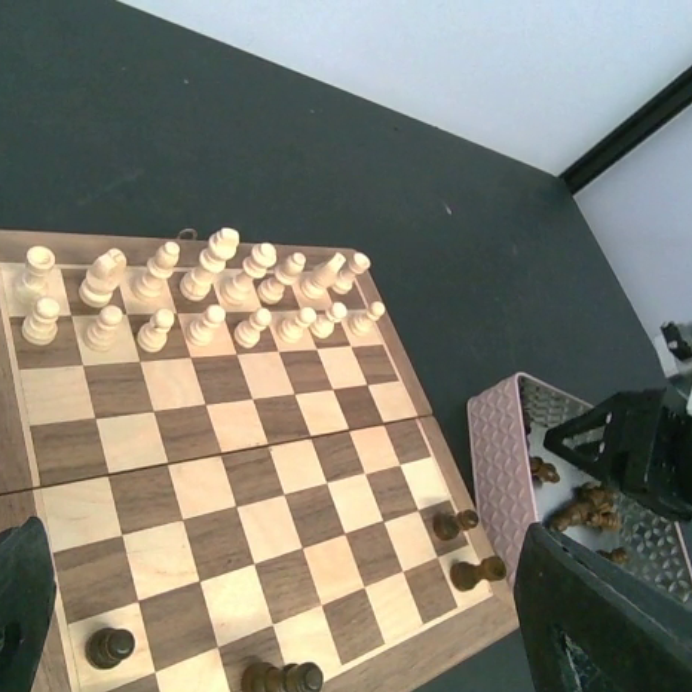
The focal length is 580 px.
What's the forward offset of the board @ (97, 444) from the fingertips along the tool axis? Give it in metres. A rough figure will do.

0.16 metres

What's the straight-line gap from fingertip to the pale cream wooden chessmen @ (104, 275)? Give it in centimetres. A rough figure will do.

23 centimetres

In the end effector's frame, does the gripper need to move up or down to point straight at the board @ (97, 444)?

down

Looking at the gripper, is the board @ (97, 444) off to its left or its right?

left

